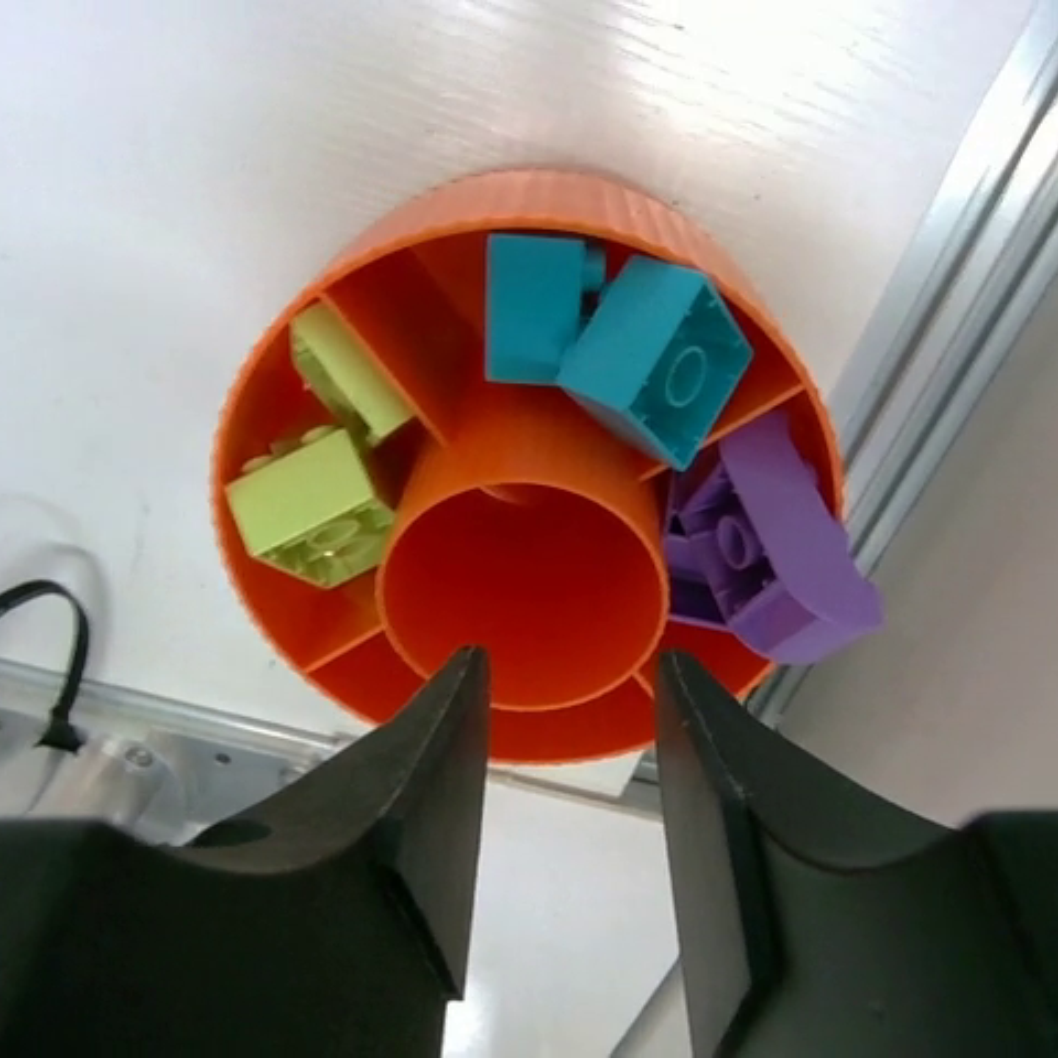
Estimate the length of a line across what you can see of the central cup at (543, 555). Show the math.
Physical span ≈ 6.1 cm
Endpoints: (405, 495), (667, 610)
Apparent span = √((667 - 405)² + (610 - 495)²) = 286 px
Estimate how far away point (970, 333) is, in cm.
30.2
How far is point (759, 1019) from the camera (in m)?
0.069
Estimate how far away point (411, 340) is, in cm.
20.0
